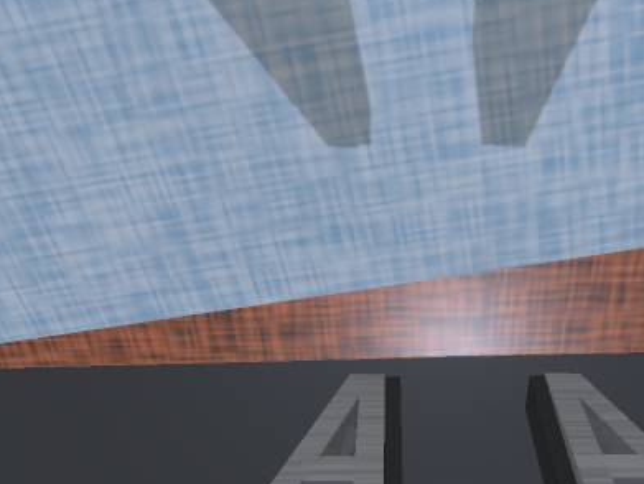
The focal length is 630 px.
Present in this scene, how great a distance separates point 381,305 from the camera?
0.12 m

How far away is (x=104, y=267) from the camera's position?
0.409ft

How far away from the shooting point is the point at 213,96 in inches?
4.16

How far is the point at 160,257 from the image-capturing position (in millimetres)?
122

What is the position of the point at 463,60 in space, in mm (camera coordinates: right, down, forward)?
(22, -29, 98)

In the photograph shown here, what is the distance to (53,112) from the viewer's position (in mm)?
110

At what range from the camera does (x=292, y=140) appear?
108mm

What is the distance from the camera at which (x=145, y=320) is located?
0.426ft

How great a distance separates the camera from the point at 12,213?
0.396 feet

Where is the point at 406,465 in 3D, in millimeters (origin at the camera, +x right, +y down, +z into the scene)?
(134, 353, 1001)

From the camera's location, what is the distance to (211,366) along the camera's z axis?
36.81 inches

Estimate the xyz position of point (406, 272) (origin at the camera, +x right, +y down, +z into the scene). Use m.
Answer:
(0.016, 0.006, 0.119)
